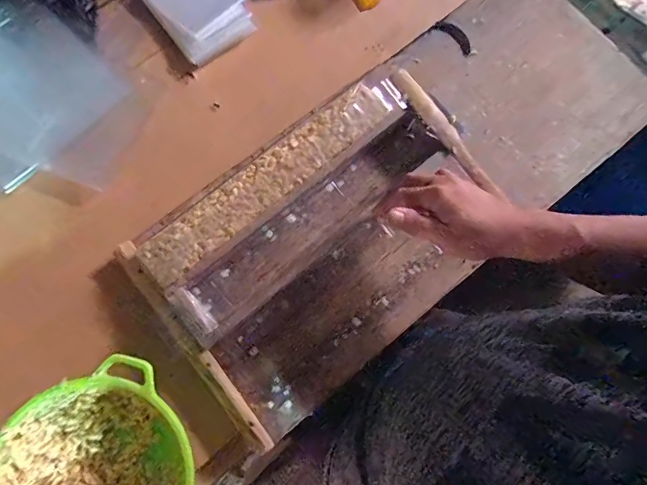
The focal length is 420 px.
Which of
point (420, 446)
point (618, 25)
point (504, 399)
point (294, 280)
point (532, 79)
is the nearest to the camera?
point (504, 399)

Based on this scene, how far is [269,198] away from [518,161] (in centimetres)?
34.7

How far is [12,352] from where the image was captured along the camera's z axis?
49.7 cm

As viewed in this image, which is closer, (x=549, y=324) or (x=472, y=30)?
(x=549, y=324)

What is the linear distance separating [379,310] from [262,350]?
15.7 centimetres

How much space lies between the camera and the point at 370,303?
0.541m

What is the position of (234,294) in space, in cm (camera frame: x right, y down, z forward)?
(-11.5, 6.8, 52.6)

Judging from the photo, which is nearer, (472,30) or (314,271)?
(314,271)

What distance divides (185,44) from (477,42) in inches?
16.76

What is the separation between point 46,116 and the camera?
0.553 metres

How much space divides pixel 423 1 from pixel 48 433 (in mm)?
820

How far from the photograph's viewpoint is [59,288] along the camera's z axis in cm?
55.1

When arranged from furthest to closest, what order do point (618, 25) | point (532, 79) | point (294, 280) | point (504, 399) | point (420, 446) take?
1. point (618, 25)
2. point (532, 79)
3. point (294, 280)
4. point (420, 446)
5. point (504, 399)

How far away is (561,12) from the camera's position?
63.1 cm

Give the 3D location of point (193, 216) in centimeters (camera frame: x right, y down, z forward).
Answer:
(-16.3, -3.3, 50.7)

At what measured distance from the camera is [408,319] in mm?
533

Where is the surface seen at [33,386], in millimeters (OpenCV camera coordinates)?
(-375, 186, 507)

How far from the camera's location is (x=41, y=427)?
1.426ft

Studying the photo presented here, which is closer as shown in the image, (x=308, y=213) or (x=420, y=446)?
(x=420, y=446)

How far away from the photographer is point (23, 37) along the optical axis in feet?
1.894

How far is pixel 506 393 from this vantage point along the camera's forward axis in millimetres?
292

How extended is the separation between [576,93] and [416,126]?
245 millimetres

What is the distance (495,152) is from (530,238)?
22.6 centimetres
